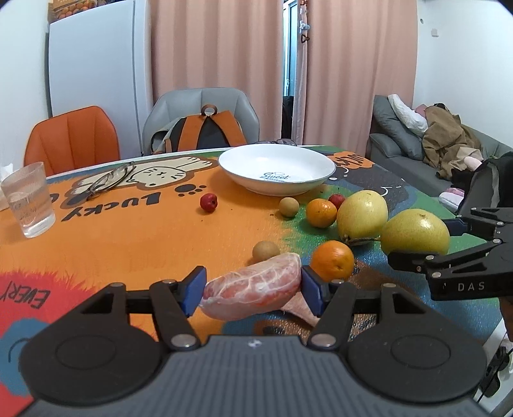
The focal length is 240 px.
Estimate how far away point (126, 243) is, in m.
0.26
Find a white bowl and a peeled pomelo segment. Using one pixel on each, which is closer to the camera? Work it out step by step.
White bowl: pixel (266, 168), depth ≈ 44.8 cm
Peeled pomelo segment: pixel (262, 287), depth ≈ 12.7 cm
Compare the depths: 12.7 < 44.8
Closer to the camera: peeled pomelo segment
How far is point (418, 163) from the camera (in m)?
1.62
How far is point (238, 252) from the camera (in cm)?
25.6
